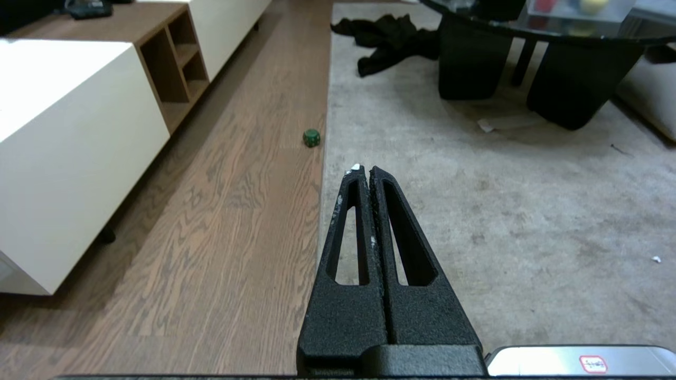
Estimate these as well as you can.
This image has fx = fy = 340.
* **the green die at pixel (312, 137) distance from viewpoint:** 119 cm.
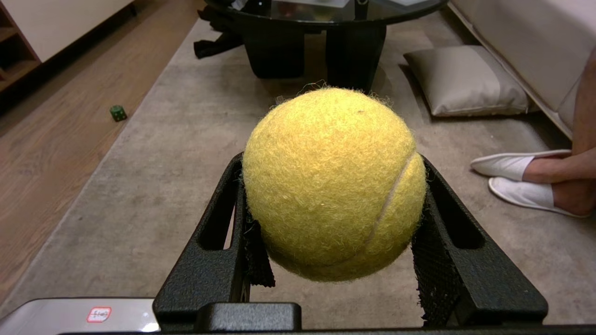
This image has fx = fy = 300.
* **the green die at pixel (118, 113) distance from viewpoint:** 120 cm.
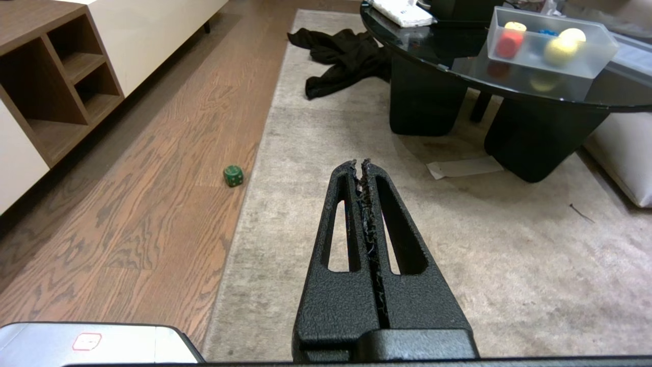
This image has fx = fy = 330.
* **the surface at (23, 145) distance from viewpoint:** 79 cm.
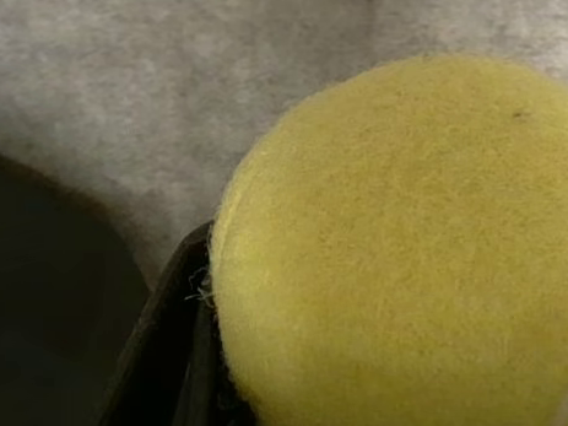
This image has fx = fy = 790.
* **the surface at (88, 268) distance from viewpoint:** 39 cm.
